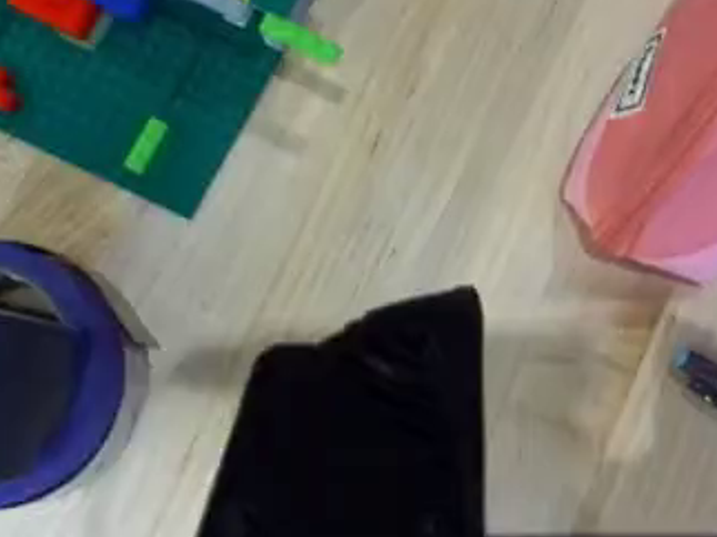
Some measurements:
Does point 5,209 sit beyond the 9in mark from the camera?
Yep.
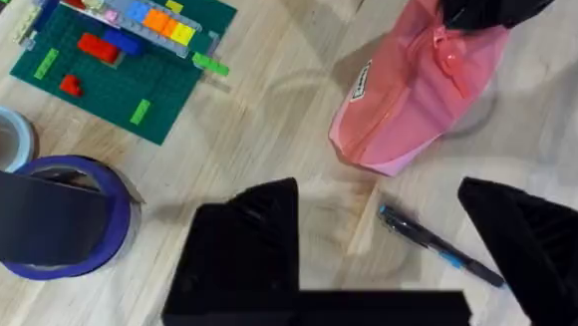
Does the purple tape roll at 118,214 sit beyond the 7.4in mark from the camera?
Yep.
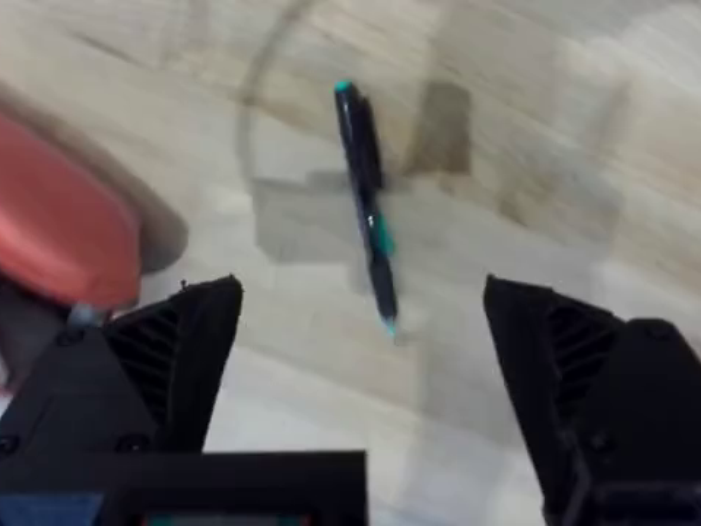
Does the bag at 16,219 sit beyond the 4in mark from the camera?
Yep.
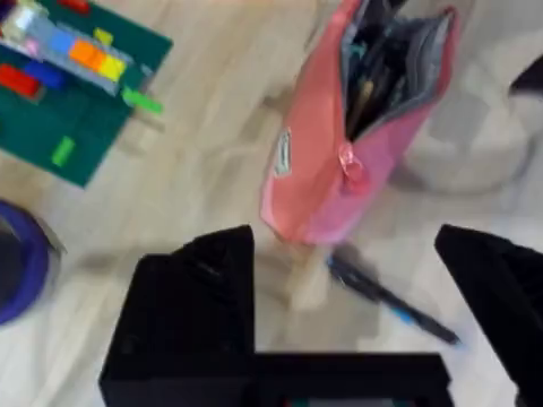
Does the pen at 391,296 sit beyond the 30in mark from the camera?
Nope.
